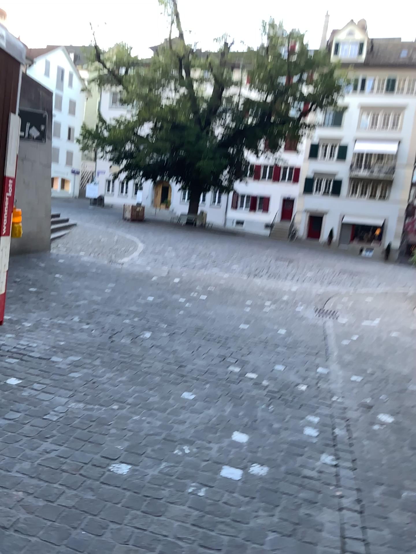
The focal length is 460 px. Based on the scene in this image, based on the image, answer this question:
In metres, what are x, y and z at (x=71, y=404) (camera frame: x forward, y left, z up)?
(2.92, 0.86, -0.85)

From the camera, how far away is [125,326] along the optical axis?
4684mm

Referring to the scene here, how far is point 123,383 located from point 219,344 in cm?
148

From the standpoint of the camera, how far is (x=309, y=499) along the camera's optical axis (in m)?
2.29

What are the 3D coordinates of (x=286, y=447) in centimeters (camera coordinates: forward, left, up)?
(279, -48, -107)

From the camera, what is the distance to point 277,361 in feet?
14.6

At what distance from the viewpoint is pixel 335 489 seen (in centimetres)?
243

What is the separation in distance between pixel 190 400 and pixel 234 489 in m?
1.02

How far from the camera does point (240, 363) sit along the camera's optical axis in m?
4.23

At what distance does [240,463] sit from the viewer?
2.54 meters

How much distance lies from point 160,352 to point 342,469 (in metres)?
1.97

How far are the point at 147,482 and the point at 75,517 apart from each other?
0.41 meters

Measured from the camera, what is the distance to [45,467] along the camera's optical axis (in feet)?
7.30

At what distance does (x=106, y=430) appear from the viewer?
265 centimetres

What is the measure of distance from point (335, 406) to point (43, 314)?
303 cm

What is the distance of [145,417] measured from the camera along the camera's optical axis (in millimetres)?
2889

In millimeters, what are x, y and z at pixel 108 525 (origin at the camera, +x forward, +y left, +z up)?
(1865, 399, -1030)
